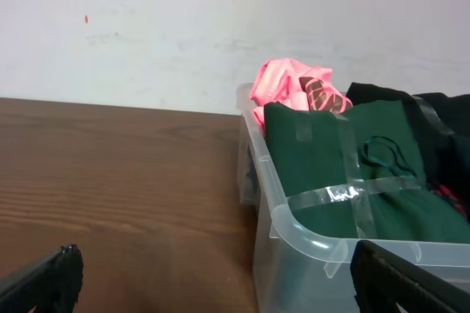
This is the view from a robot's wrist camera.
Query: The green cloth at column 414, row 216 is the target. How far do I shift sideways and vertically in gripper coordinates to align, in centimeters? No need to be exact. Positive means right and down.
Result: (14, 5)
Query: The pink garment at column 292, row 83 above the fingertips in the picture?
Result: yes
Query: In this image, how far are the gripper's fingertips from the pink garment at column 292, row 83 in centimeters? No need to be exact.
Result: 27
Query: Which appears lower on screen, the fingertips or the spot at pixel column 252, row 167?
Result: the fingertips
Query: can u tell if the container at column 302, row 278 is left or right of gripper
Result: right
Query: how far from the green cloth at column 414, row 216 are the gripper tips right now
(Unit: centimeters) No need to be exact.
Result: 17
